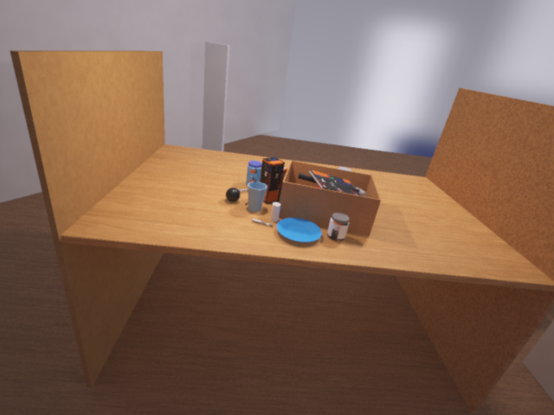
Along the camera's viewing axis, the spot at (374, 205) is 4.1 ft out.
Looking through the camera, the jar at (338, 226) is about 3.9 ft away.
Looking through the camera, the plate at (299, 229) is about 4.1 ft away.
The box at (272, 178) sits 4.5 ft from the camera.
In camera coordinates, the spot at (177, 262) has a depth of 7.3 ft.
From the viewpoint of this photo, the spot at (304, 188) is 4.1 ft away.
